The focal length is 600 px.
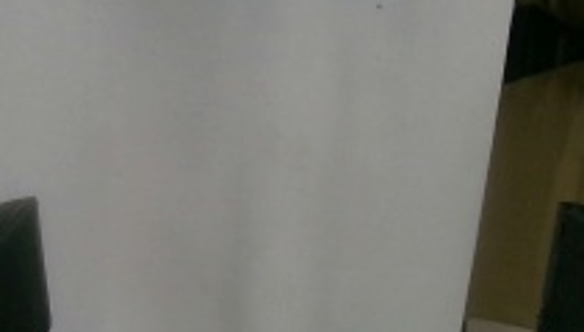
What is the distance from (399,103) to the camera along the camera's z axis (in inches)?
9.91

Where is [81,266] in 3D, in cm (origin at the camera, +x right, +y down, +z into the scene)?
(-8.9, 4.3, 24.5)

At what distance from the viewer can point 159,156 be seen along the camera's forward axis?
24.3cm

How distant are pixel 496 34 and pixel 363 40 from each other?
5.4 cm

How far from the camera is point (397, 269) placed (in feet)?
0.860

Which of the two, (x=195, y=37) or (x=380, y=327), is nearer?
(x=195, y=37)

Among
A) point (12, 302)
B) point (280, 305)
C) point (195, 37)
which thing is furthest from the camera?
point (280, 305)

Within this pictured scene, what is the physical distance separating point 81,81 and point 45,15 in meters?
0.029

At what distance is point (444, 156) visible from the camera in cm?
25.7

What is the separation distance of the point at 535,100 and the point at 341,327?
0.222 metres

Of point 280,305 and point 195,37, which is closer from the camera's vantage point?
point 195,37

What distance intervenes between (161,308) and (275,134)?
8.9cm

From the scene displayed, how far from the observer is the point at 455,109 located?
25.5 centimetres

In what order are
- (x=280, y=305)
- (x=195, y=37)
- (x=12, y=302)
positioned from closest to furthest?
(x=12, y=302) < (x=195, y=37) < (x=280, y=305)

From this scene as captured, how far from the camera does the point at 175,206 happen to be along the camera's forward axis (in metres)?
0.246

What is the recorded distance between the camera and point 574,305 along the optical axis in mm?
86

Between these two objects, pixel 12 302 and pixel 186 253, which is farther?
pixel 186 253

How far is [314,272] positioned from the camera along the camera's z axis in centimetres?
25.8

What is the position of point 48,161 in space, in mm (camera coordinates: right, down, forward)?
(-100, -2, 237)

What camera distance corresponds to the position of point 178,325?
0.254m

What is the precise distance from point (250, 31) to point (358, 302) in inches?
4.86

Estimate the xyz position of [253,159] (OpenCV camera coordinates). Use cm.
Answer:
(-1.7, -0.3, 24.8)

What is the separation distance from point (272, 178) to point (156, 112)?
55 mm
